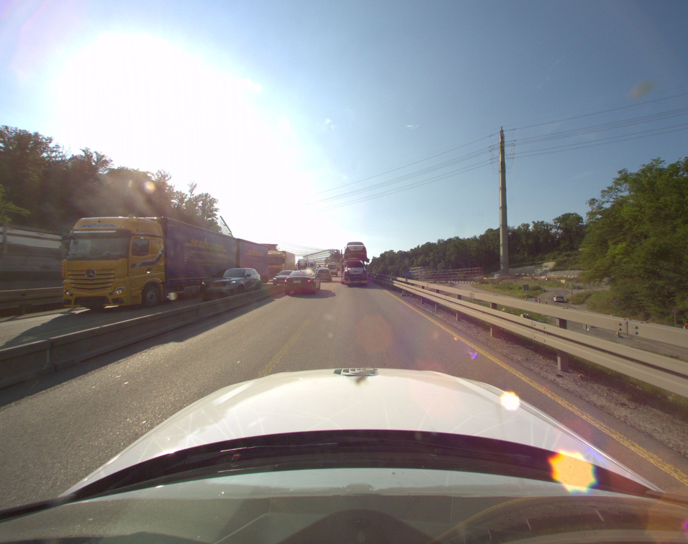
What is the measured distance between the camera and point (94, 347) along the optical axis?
4907mm

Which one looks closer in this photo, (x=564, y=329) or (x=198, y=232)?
(x=564, y=329)

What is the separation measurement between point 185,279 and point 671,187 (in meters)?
59.7

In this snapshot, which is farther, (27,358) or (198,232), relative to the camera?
(198,232)

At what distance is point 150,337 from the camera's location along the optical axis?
629cm

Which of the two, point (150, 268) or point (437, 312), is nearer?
point (437, 312)

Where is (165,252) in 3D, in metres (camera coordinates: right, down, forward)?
(-8.27, -0.89, 12.72)

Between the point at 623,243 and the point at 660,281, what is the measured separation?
1927cm

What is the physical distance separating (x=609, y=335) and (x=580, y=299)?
121ft

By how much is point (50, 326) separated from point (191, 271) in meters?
6.72

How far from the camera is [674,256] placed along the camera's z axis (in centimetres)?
3135

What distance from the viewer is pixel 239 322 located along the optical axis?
26.2 feet

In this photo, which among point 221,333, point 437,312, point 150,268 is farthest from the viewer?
point 150,268

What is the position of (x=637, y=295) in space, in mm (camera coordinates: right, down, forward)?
(41650, 3227, 36957)

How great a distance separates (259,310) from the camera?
10.2 m

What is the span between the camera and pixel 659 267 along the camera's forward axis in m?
32.0

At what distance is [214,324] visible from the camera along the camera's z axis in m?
7.80

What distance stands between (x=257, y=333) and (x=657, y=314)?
161 ft

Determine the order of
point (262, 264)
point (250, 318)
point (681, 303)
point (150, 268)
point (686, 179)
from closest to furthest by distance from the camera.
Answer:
point (250, 318)
point (150, 268)
point (262, 264)
point (681, 303)
point (686, 179)

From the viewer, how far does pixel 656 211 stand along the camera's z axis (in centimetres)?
3587

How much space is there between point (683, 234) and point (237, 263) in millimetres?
49059

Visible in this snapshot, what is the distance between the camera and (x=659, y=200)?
122ft

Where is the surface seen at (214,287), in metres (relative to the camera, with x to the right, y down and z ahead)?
(-6.15, 0.74, 12.97)
